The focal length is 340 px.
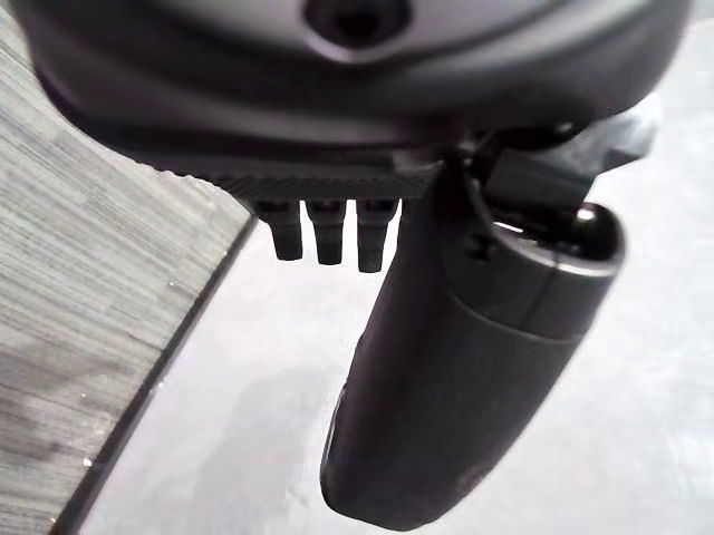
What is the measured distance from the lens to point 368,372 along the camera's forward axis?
78mm

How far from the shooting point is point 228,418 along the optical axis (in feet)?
1.527

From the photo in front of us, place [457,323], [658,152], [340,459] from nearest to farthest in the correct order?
[457,323] → [340,459] → [658,152]

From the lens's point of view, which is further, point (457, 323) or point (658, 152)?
point (658, 152)

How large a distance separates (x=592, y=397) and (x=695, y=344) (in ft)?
0.241

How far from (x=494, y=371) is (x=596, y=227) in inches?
1.16

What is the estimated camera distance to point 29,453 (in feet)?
1.665

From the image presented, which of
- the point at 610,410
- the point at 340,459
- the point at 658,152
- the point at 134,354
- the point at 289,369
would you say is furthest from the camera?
the point at 134,354

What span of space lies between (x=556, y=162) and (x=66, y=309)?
0.748 metres

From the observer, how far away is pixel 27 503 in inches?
19.48

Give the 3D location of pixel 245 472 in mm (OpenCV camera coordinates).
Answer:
(-131, 227, 391)

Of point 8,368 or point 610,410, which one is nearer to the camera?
point 610,410

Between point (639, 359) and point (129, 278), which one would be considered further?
point (129, 278)

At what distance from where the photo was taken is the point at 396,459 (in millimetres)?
82

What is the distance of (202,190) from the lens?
0.815 metres

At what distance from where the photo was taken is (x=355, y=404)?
8.6 centimetres

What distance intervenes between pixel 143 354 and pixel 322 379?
18.00 inches

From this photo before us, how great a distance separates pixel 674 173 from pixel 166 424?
0.726m

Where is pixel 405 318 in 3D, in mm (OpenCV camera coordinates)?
(9, 8, 66)

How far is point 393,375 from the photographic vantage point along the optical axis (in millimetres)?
72

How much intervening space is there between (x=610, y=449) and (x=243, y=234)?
2.674 ft

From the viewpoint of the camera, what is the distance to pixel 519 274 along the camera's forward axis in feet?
0.170

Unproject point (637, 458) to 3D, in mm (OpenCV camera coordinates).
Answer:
(175, 114, 209)
